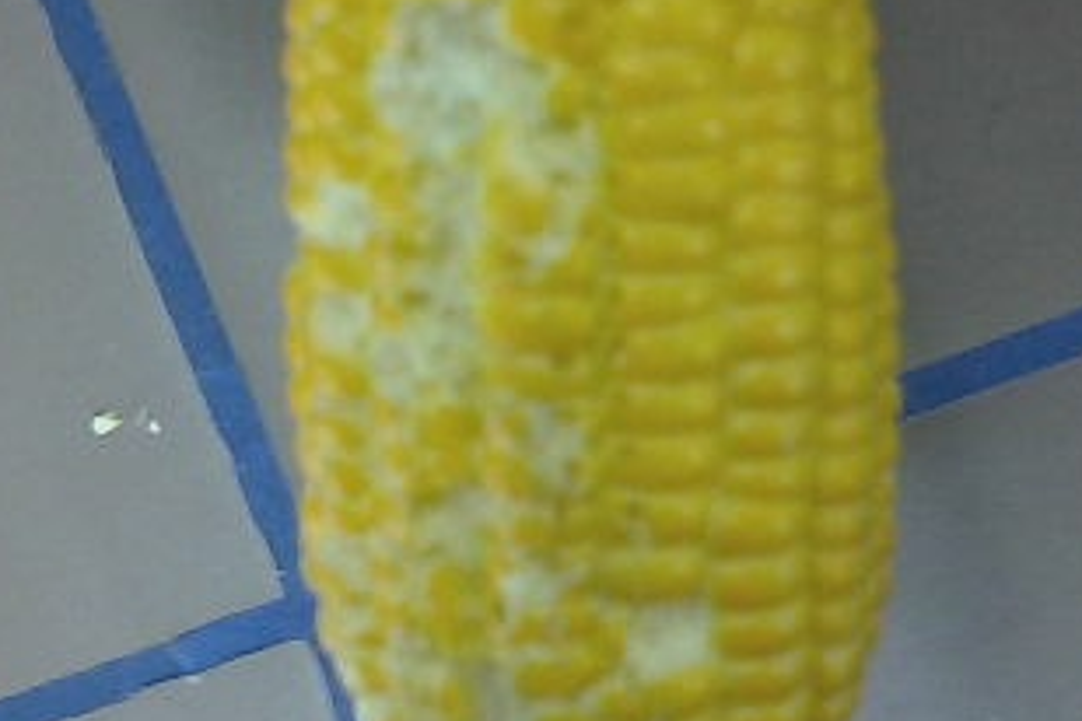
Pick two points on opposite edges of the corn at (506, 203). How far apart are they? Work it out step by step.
Physical size ≈ 4.6 cm
Endpoints: (292, 203), (887, 203)
Size in the image = 887 - 292 = 595 px
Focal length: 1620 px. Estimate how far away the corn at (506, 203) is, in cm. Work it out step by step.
Depth = focal length × physical size / size in the image = 1620 × 4.6 / 595 = 12.5 cm
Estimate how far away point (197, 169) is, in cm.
34.1
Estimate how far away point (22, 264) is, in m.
0.345
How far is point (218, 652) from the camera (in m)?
0.360
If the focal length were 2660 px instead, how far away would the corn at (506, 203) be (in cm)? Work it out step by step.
Depth = focal length × physical size / size in the image = 2660 × 4.6 / 595 = 20.6 cm
